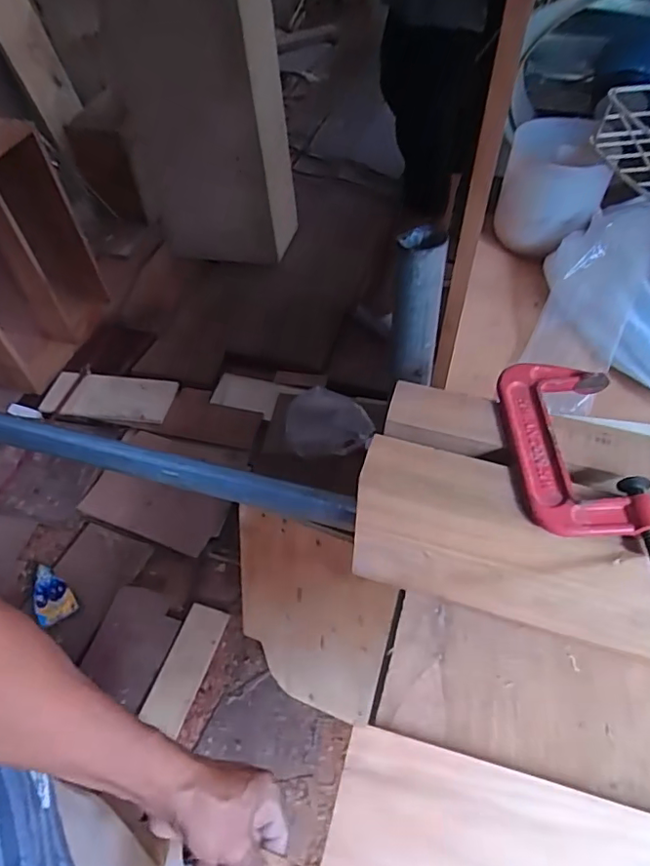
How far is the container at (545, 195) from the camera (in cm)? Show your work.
Edge pixels: (541, 117), (541, 257)
Actual span ~ 21.4 cm
Span in pixels = 257 - 117 = 140 px
Focal length ~ 550 px
Depth = focal length * actual span / span in pixels = 550 * 21.4 / 140 = 84.1 cm
